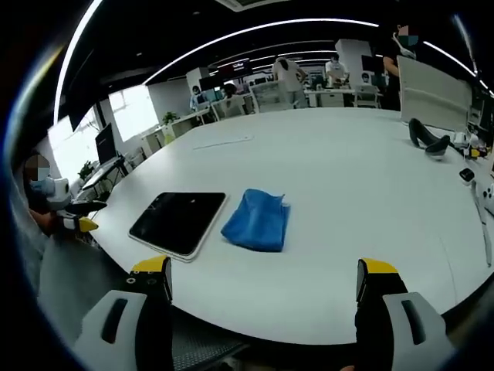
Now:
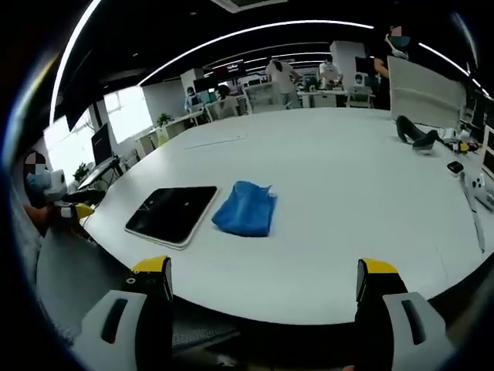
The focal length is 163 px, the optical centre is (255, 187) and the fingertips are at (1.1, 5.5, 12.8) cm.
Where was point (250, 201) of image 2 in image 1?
[262, 212]
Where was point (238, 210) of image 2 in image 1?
[250, 222]
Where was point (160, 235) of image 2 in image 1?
[167, 244]
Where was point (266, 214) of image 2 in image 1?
[280, 227]
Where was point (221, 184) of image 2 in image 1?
[230, 190]
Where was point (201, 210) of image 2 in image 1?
[209, 219]
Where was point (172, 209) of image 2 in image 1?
[179, 216]
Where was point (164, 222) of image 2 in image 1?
[170, 230]
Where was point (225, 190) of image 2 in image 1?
[235, 197]
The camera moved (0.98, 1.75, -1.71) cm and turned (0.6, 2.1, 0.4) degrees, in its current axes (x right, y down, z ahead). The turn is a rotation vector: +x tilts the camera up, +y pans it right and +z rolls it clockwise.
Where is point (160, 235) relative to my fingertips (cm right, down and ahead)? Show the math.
Same point in image 1: (167, 244)
Lens distortion: too large to triangulate
Estimated depth ≈ 25.7 cm
Right of the camera ≈ -17.6 cm
Down from the camera ≈ 8.9 cm
Offset = (right, down, depth) − fingertips = (-17.6, 8.9, 25.7) − (1.1, 5.5, 12.8) = (-18.7, 3.4, 12.9) cm
Would the fingertips close on that exact spot? no
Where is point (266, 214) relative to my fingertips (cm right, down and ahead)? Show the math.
Same point in image 1: (280, 227)
Lens distortion: too large to triangulate
Estimated depth ≈ 25.0 cm
Right of the camera = (x − centre x) × depth / focal length = (266 − 255) × 25.0 / 163 = 1.7 cm
Down from the camera = (y − centre y) × depth / focal length = (214 − 187) × 25.0 / 163 = 4.1 cm
Offset = (right, down, depth) − fingertips = (1.7, 4.1, 25.0) − (1.1, 5.5, 12.8) = (0.6, -1.4, 12.2) cm
Would the fingertips close on that exact spot? no
